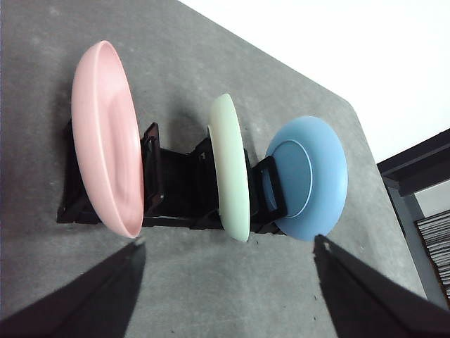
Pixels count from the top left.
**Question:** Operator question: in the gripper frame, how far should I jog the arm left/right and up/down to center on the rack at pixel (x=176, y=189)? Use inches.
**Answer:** It's 3.2 inches left and 4.7 inches down in the gripper's frame.

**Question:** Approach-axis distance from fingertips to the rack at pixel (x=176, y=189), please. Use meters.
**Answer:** It's 0.319 meters.

